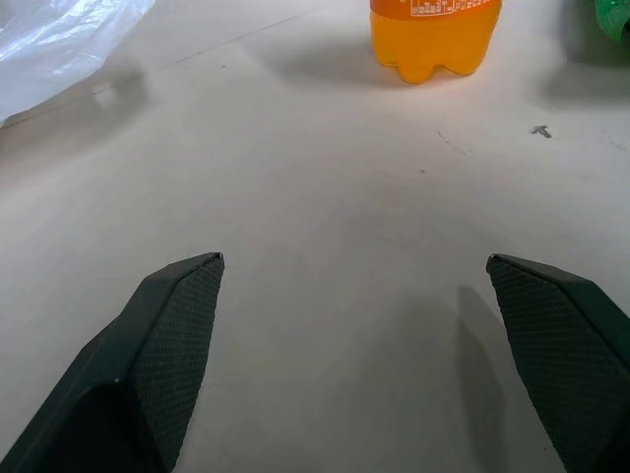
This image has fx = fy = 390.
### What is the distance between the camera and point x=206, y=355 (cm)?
Estimated at 8.9 cm.

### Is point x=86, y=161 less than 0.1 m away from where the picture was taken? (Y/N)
N

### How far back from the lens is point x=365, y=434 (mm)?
86 mm from the camera.

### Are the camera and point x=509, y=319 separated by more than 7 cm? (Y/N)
Y

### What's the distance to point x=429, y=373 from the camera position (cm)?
About 9.3 cm from the camera.

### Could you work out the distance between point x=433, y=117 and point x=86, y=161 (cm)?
16.4 cm

